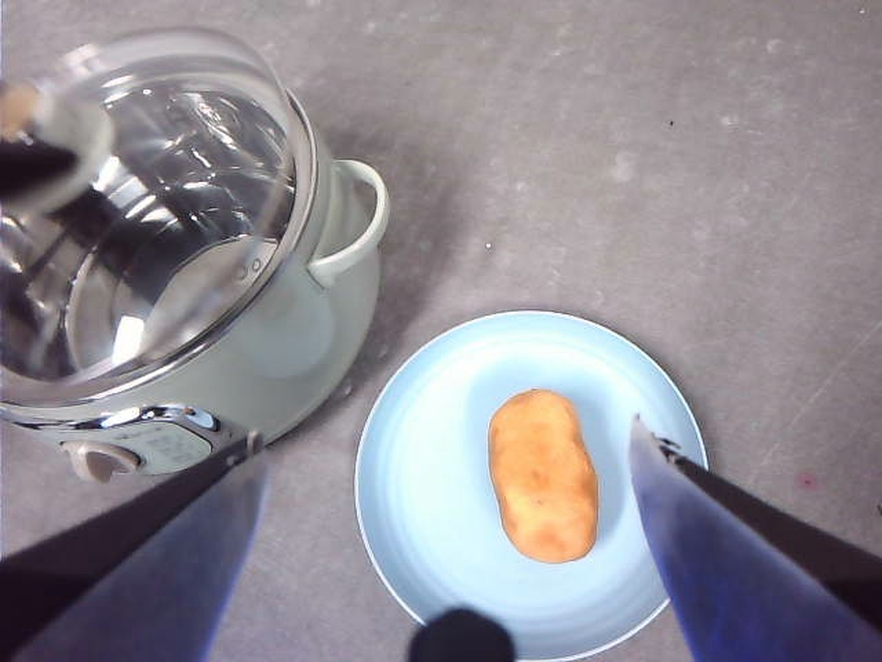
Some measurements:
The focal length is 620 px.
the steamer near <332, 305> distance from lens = 359 mm
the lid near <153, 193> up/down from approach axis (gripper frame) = up: 2 mm
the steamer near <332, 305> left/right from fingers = left: 68 mm
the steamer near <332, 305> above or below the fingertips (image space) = above
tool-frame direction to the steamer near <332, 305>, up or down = down
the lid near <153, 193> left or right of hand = left
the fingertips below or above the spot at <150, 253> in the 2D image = below
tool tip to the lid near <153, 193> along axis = 330 mm
